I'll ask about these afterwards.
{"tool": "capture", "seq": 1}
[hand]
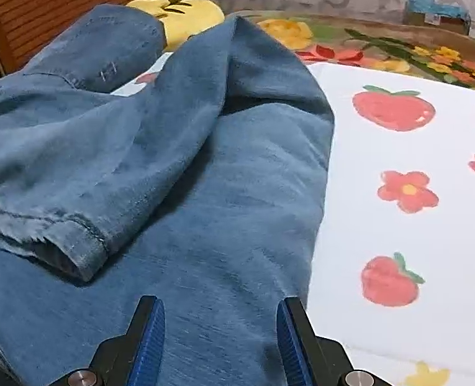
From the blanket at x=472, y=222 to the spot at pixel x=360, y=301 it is 10.1 cm.
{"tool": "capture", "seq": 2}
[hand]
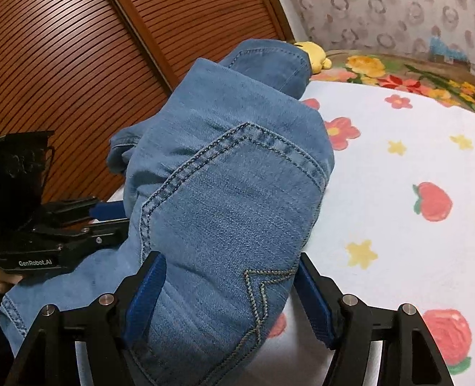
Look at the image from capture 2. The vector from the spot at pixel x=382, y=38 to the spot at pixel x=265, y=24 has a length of 111.7 cm.
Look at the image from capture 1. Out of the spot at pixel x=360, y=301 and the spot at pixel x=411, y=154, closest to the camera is the spot at pixel x=360, y=301.
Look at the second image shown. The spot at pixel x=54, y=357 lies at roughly 4.3 cm from the camera.
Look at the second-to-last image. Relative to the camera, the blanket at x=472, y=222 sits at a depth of 23.0 cm.
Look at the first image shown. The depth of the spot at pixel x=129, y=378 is 8.0 cm.
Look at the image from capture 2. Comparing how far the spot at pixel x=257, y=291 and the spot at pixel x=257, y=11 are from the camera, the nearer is the spot at pixel x=257, y=291.
